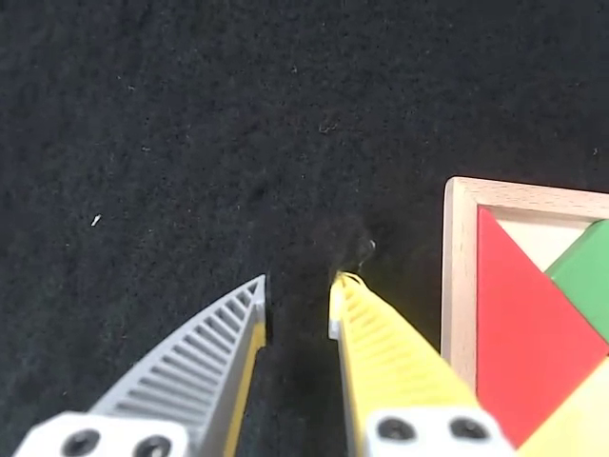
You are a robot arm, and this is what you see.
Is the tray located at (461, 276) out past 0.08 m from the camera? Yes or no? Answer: Yes
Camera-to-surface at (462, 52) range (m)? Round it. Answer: 0.18
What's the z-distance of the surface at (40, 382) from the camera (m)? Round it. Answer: 0.14
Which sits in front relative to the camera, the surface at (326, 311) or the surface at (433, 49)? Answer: surface at (326, 311)
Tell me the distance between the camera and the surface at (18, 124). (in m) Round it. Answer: 0.16
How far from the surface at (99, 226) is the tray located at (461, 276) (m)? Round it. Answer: 0.13
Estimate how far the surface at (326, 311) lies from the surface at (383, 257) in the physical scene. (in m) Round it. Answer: 0.03
